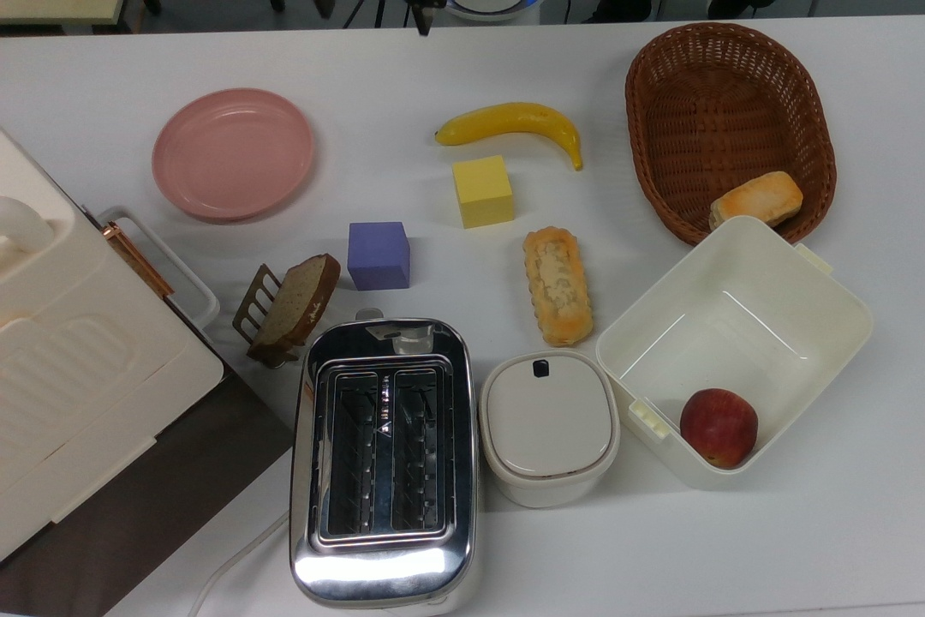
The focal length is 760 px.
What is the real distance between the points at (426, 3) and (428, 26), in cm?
3.1
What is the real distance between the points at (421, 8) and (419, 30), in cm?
3.3
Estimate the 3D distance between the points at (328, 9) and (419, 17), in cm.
9.5
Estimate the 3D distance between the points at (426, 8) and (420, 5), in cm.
1.2
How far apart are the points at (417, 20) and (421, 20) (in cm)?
0.4
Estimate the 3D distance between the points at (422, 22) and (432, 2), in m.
0.040
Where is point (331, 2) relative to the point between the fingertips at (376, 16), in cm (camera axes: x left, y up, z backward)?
4.1, 1.3, -0.2
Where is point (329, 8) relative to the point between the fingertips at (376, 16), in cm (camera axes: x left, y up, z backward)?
4.2, 0.7, 0.1
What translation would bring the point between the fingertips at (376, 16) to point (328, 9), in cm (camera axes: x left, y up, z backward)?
4.3, 0.6, 0.1
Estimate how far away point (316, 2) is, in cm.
67.3
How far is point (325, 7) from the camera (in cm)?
68.3
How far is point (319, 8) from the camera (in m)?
0.679
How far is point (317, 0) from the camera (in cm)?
66.9
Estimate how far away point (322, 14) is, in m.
0.687
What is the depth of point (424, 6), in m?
0.648
